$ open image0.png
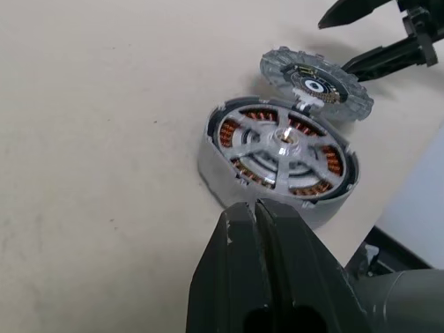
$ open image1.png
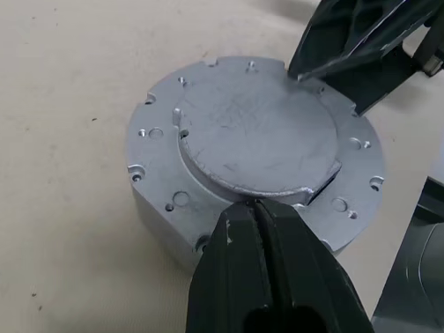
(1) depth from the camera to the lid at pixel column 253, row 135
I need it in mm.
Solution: Approximately 116 millimetres
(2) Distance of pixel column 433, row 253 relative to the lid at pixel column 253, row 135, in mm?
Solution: Approximately 265 millimetres
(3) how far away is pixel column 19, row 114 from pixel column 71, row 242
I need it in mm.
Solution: Approximately 69 millimetres
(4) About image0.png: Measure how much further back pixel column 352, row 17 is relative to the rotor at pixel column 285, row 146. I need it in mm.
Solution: Approximately 139 millimetres
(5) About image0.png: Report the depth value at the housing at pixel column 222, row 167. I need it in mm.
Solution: Approximately 179 millimetres
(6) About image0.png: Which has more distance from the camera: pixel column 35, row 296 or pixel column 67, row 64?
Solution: Pixel column 67, row 64
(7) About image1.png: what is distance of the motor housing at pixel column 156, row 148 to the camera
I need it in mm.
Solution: Approximately 115 millimetres
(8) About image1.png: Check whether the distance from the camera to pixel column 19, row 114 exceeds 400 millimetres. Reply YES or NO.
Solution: NO
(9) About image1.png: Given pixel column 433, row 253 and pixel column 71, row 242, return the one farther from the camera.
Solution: Pixel column 433, row 253
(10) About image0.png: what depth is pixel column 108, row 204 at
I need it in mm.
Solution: Approximately 168 millimetres
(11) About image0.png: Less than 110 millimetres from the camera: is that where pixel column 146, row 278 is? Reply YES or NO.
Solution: NO
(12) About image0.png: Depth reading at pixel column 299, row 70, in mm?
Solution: Approximately 260 millimetres
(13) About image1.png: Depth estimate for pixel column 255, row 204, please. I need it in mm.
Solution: Approximately 101 millimetres
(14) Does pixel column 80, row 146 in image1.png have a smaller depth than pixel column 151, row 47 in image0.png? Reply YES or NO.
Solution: YES
